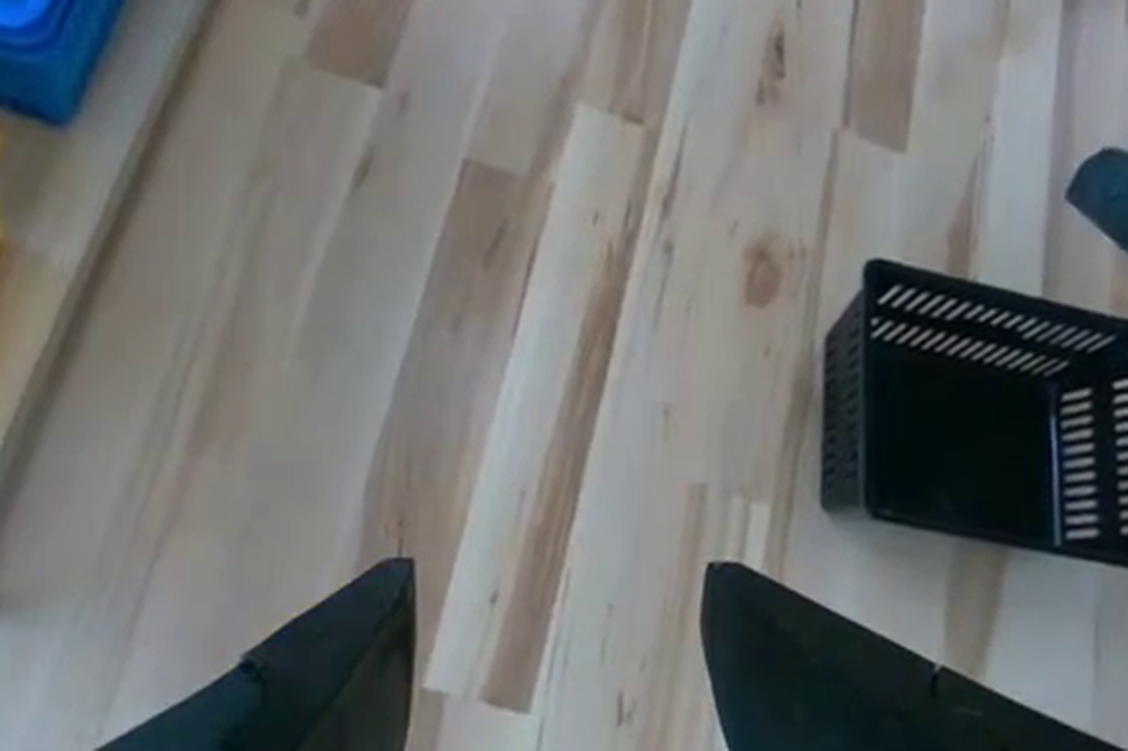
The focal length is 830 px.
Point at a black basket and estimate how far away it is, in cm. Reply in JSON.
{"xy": [999, 390], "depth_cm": 41.9}
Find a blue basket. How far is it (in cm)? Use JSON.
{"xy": [31, 80], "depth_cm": 25.8}
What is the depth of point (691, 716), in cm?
35.2
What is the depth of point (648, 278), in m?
0.389
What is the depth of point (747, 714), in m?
0.092
